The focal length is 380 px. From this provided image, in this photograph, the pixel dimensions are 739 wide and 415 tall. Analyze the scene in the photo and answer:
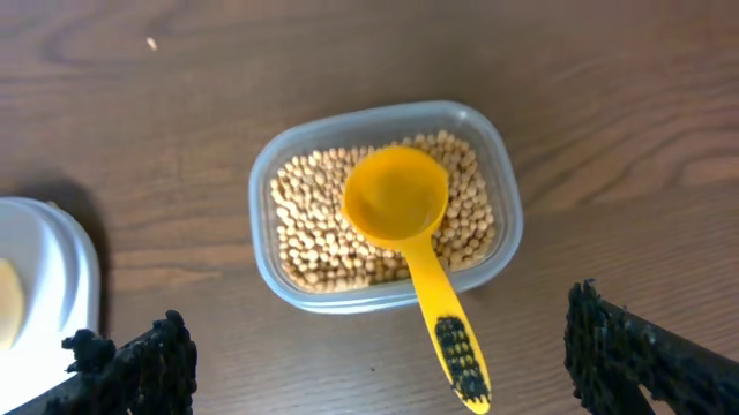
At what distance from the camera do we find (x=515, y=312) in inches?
10.83

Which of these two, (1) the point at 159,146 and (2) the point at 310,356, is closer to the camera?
(2) the point at 310,356

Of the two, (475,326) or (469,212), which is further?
(475,326)

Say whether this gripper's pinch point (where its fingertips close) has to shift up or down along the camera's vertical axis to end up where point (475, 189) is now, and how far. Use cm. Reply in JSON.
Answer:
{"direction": "up", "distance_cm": 4.5}

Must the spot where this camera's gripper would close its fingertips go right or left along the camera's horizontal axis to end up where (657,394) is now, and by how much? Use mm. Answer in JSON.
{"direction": "right", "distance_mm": 47}

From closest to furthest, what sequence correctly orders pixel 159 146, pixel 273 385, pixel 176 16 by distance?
1. pixel 273 385
2. pixel 159 146
3. pixel 176 16

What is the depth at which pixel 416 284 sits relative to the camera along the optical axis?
20.6cm

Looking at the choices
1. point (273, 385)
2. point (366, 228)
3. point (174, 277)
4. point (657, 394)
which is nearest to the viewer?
point (657, 394)

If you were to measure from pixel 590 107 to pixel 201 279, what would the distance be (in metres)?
0.349

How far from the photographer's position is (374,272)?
24.2 centimetres

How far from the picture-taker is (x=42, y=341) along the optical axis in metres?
0.257

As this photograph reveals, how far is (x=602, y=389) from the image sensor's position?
7.2 cm

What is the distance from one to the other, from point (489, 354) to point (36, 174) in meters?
0.407

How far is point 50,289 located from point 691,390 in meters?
0.343

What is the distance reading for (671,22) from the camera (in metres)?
0.328

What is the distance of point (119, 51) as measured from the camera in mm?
355

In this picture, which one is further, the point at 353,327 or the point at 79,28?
the point at 79,28

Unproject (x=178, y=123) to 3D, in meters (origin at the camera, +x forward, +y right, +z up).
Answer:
(0.331, -0.166, 0.072)

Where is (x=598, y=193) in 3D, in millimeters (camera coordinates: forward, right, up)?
(294, 184, 10)

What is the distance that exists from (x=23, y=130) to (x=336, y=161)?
30.6cm

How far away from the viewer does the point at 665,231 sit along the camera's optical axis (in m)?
0.283

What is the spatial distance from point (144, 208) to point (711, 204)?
0.453 metres

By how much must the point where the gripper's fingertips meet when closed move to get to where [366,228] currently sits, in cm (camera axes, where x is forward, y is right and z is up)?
(13.7, 0.1, 2.0)

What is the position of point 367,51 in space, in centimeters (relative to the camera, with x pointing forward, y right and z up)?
(33.8, 0.2, 14.0)

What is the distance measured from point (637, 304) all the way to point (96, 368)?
323mm

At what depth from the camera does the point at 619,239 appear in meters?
0.284

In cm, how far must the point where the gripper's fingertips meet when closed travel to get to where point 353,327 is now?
19.3
